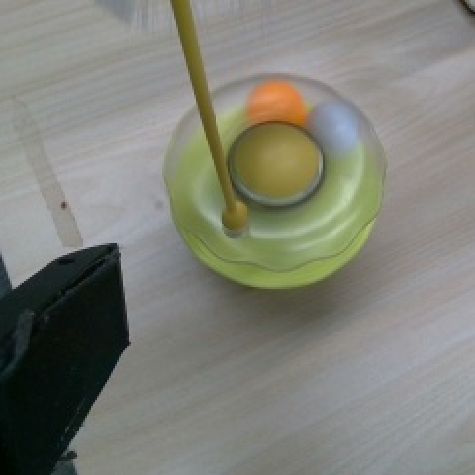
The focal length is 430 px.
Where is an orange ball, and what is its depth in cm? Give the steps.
Pixel: (278, 101)
Opposite edges: (248, 101), (303, 101)
Span in the image = 303 − 248 = 55 px
Actual span ≈ 2.2 cm
Depth = focal length × actual span ÷ span in the image = 430 × 2.2 ÷ 55 = 17.2 cm
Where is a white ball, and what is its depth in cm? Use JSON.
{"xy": [331, 129], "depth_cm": 16.7}
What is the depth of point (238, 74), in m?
0.236
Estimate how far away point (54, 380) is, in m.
0.068
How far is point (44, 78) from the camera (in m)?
0.228
